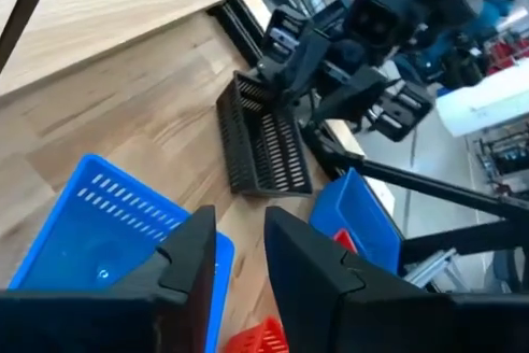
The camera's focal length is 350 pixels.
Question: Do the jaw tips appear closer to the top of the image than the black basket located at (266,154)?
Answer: no

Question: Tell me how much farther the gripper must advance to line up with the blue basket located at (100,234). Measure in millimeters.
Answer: roughly 161 mm

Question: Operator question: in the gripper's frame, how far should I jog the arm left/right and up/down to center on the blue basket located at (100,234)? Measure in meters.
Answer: left 0.108 m / down 0.103 m

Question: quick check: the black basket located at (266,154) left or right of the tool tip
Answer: right

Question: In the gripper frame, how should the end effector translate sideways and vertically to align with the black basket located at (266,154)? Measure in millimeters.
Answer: right 62 mm / down 104 mm

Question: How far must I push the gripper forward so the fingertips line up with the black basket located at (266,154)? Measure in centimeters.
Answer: roughly 37.6 cm

